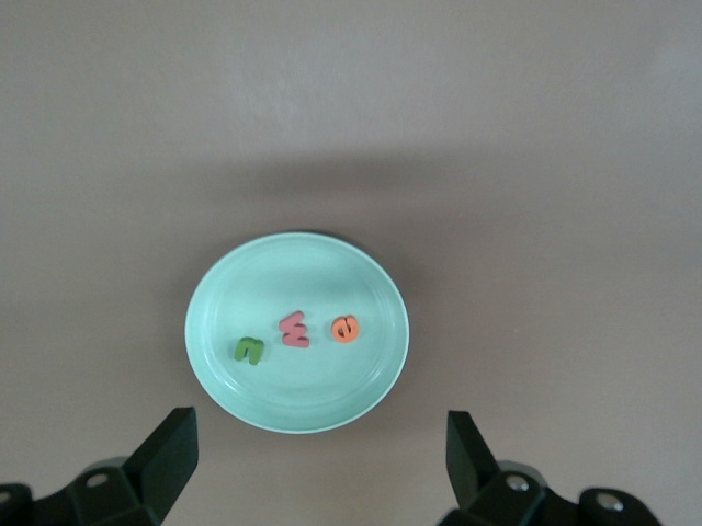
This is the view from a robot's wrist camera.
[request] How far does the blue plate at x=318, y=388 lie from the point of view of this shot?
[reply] The blue plate at x=318, y=388 sits about 41.6 cm away.
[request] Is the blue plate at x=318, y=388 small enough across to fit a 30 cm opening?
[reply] Yes
